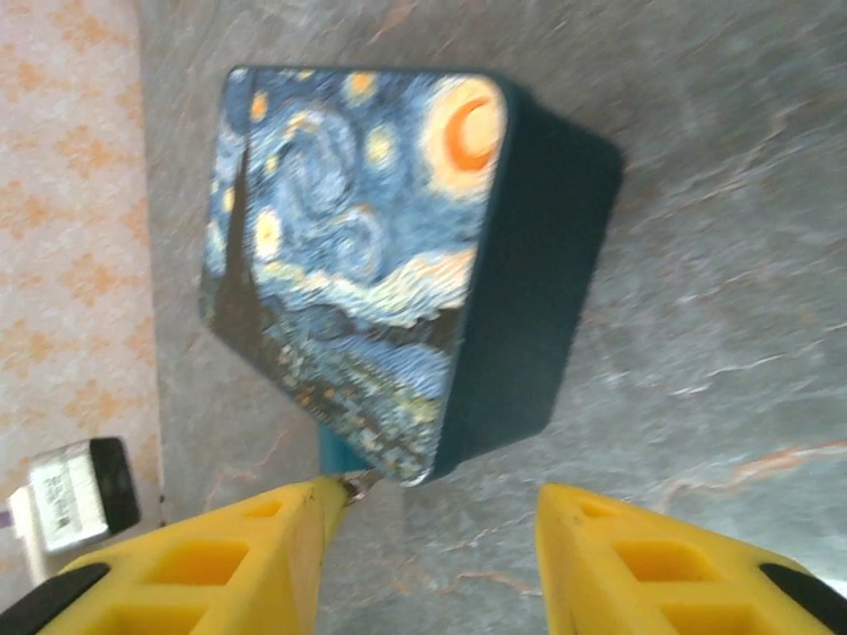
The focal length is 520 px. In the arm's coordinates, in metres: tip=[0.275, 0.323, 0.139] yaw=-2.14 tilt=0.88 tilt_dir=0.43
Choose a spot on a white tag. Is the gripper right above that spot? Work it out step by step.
White tag: at (66, 494)
Spot straight below the gripper: (679, 410)
Error right in the image ≈ -0.183 m
Error up in the image ≈ -0.041 m
Image right, in the arm's axes = (cos(yaw), sin(yaw)) = (cos(-2.14), sin(-2.14)) = (-0.539, -0.842)
Image up, in the arm's axes = (-sin(yaw), cos(yaw)) = (0.842, -0.539)
Move = error right · image right + error up · image up = -0.183 · (-0.539, -0.842) + (-0.041) · (0.842, -0.539) = (0.064, 0.176) m
New position = tip + move = (0.275, 0.323) + (0.064, 0.176) = (0.339, 0.499) m
Length of the move = √(0.064² + 0.176²) = 0.187 m
Lined up (within 0.02 m)? 0.187 ≥ 0.02, so no
